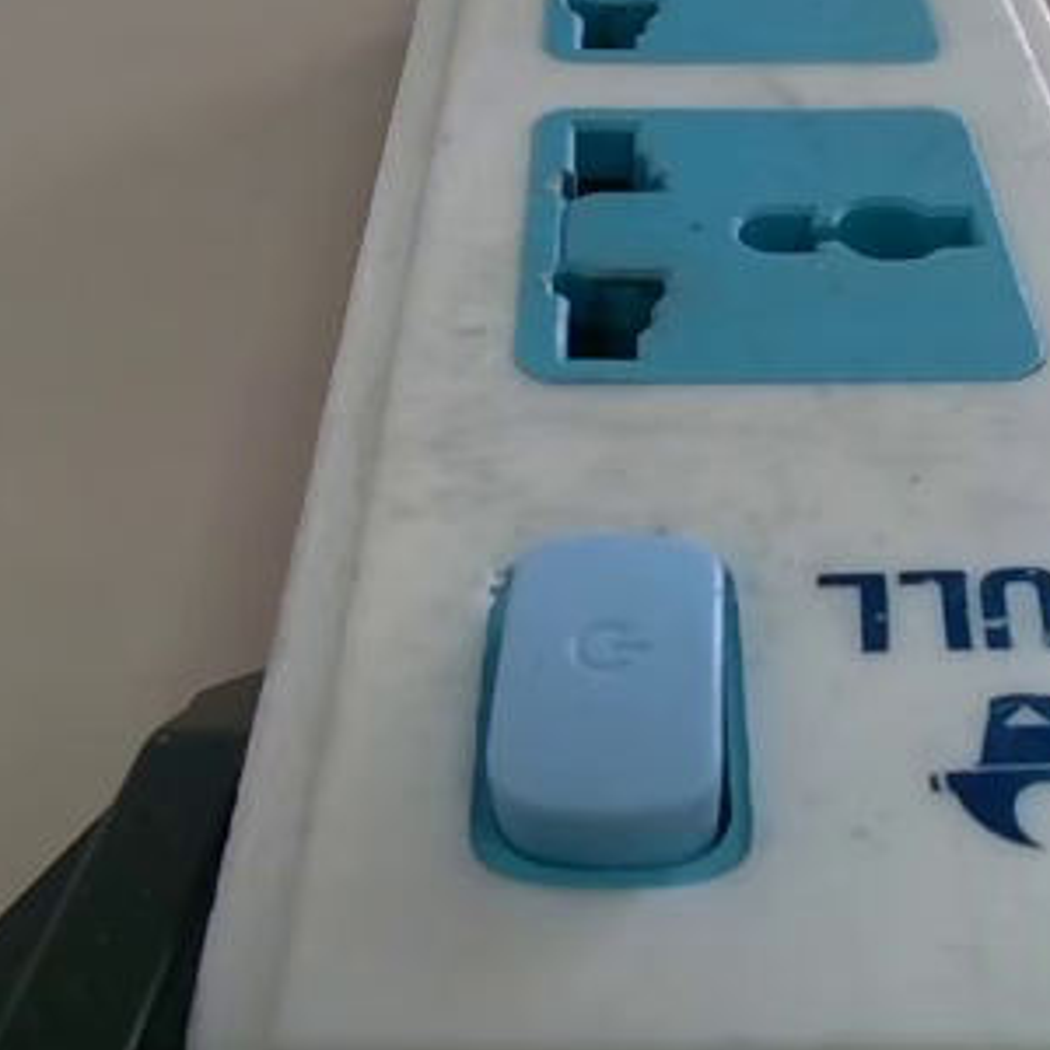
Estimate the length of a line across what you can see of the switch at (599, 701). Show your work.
True size ≈ 1.1 cm
Edge pixels: (491, 701), (722, 701)
Size in the image = 722 - 491 = 231 px
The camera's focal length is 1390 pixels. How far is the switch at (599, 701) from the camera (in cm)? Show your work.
Depth = focal length · true size / size in the image = 1390 · 1.1 / 231 = 6.6 cm
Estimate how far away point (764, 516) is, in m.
0.078
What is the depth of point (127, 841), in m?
0.074
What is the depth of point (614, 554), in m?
0.071
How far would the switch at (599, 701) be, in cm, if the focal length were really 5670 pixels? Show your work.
Depth = focal length · true size / size in the image = 5670 · 1.1 / 231 = 27.0 cm
